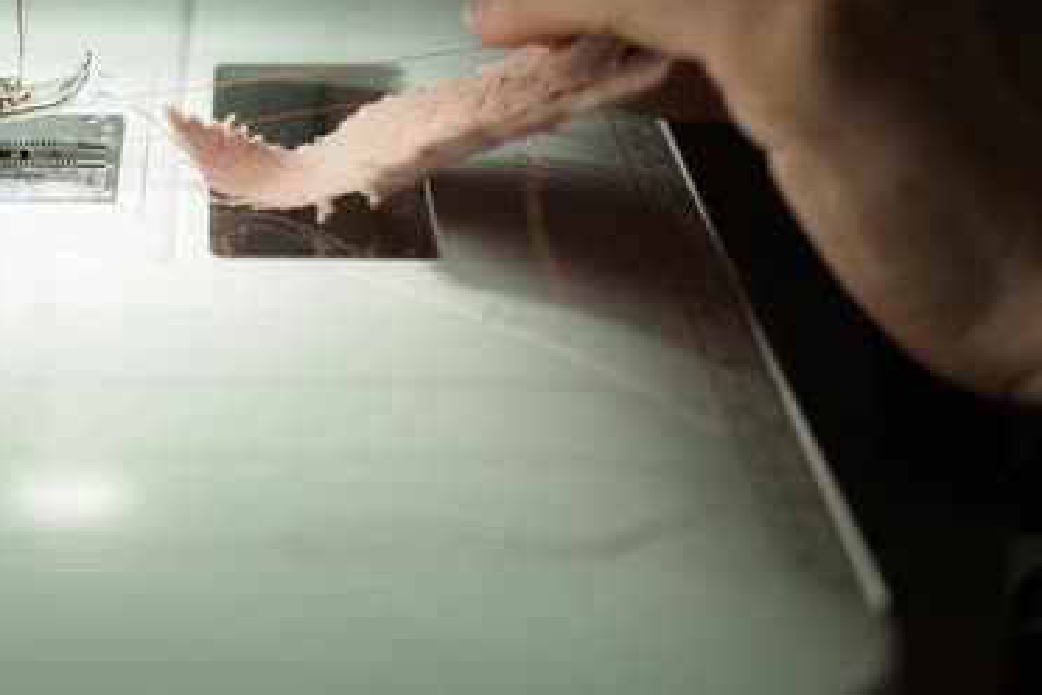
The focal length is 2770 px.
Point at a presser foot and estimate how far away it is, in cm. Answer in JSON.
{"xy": [1, 99], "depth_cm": 58.3}
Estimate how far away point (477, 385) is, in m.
0.504
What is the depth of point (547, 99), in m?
0.534
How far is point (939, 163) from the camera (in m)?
0.493
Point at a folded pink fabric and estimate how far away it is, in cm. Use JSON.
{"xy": [415, 127], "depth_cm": 55.3}
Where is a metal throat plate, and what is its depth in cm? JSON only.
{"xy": [9, 161], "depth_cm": 57.3}
